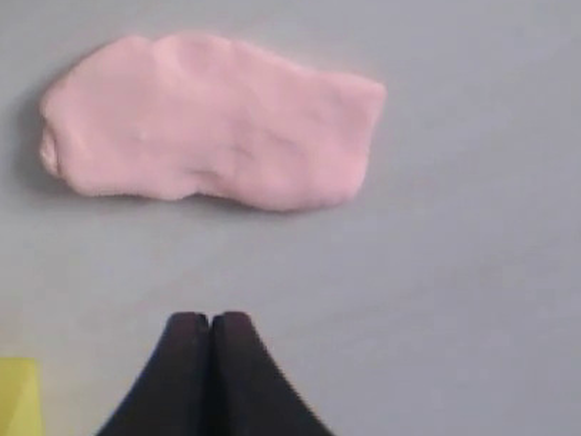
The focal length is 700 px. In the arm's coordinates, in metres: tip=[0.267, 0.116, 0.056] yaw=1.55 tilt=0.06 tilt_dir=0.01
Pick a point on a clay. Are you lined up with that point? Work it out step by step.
Clay: pixel (214, 137)
Going straight down, the gripper lands at: (206, 201)
Offset right in the picture ≈ 0.002 m
Offset up in the picture ≈ 0.018 m
Picture right, in the arm's axes = (cos(yaw), sin(yaw)) = (cos(1.55), sin(1.55)) = (0.021, 1.000)
Picture up, in the arm's axes = (-sin(yaw), cos(yaw)) = (-1.000, 0.021)
Move = offset right * picture right + offset up * picture up = 0.002 * (0.021, 1.000) + 0.018 * (-1.000, 0.021) = (-0.018, 0.002) m
Target = tip + move = (0.267, 0.116) + (-0.018, 0.002) = (0.249, 0.118) m
Length of the move = sqrt((-0.018)^2 + 0.002^2) = 0.018 m
Lined up (within 0.02 m)? 0.018 < 0.02, so yes
